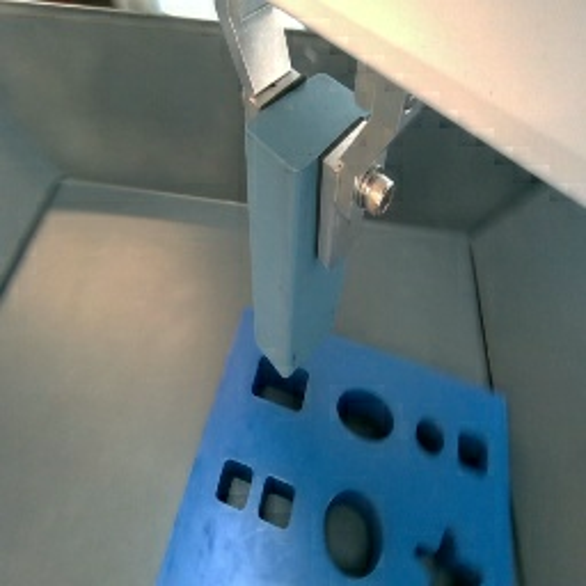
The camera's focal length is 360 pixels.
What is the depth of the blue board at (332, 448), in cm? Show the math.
True size ≈ 23.7 cm
Edges: (200, 448), (507, 448)
Apparent size = 507 - 200 = 307 px
Depth = focal length * true size / apparent size = 360 * 23.7 / 307 = 27.8 cm
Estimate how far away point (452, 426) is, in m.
0.282
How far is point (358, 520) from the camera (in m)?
0.294
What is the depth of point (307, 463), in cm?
27.0
